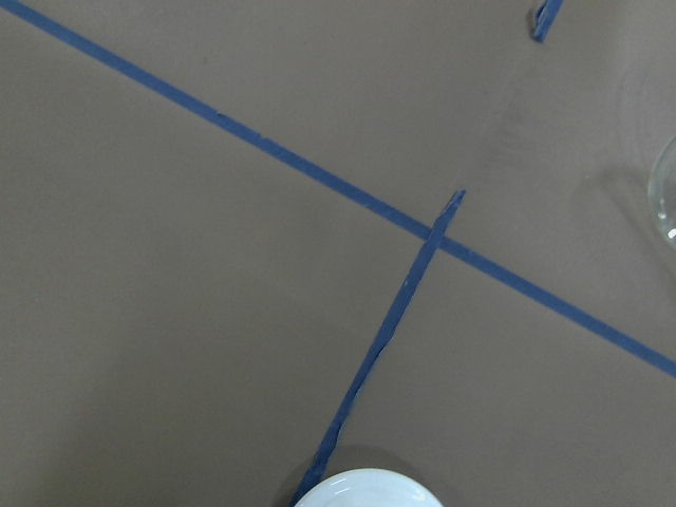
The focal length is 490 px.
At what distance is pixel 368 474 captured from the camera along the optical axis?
0.943 feet

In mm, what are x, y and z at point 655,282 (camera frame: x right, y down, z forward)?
(219, 19, 337)

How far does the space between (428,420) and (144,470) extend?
0.568ft

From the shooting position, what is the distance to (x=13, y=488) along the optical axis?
28.1 centimetres

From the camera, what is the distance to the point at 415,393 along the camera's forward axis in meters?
0.309

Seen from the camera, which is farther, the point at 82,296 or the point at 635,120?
the point at 635,120

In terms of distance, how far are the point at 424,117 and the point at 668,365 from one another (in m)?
0.235

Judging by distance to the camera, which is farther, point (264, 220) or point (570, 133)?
point (570, 133)

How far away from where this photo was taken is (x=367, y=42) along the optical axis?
0.353 meters

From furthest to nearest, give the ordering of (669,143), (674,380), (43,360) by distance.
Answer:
(669,143), (674,380), (43,360)

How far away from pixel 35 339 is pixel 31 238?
2.52 inches

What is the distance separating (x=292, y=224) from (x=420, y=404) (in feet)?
0.463

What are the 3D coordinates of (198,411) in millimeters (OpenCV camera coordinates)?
(-85, 94, 297)

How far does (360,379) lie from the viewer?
0.308m

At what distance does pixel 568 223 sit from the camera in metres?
0.339

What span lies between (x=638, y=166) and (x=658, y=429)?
181mm

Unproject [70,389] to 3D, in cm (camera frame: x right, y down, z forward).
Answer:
(-16.1, 8.0, 29.4)

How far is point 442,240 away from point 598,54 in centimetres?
19.3

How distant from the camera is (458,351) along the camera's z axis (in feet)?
1.037

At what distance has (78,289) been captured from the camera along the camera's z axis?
305mm

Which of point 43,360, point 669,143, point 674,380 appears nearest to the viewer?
point 43,360

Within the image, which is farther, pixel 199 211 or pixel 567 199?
pixel 567 199

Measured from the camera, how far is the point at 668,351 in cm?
32.8
